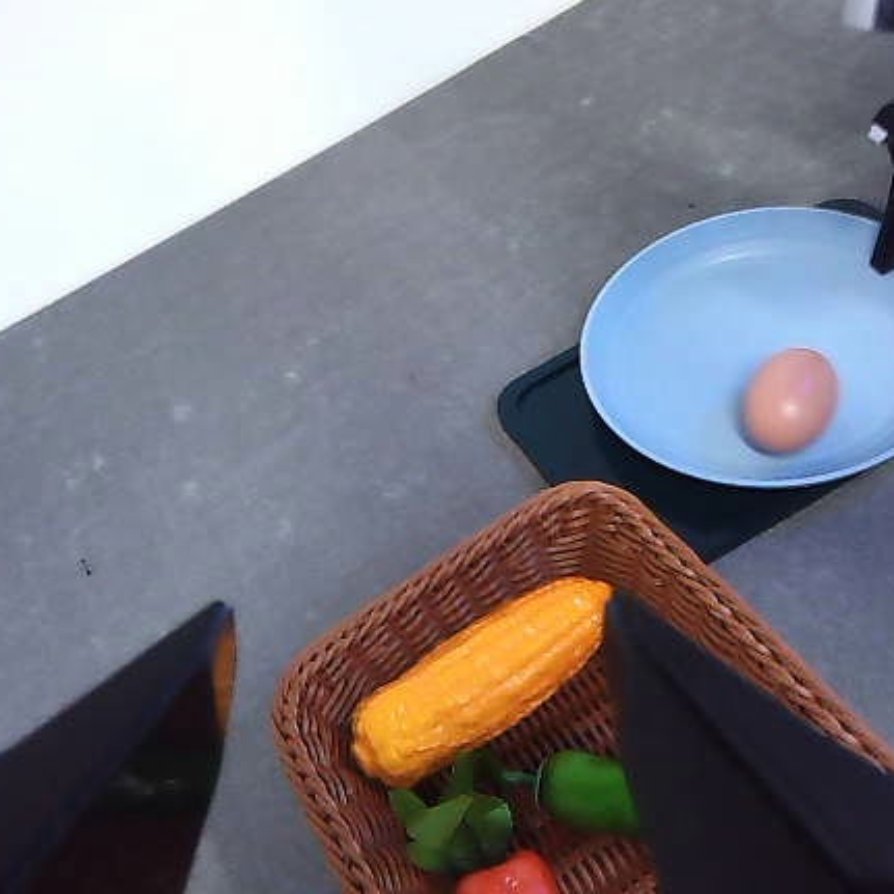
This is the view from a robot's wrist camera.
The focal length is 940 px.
To be placed on the glossy green pepper, does the brown wicker basket at pixel (588, 529) have to go down or up in the frame? Return JSON.
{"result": "down"}
is the brown wicker basket at pixel (588, 529) down or up from the yellow corn-like vegetable in the photo? one word answer
Return JSON.
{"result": "up"}
Does the brown wicker basket at pixel (588, 529) need moving right or left to be centred horizontally in the frame? Return JSON.
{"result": "left"}
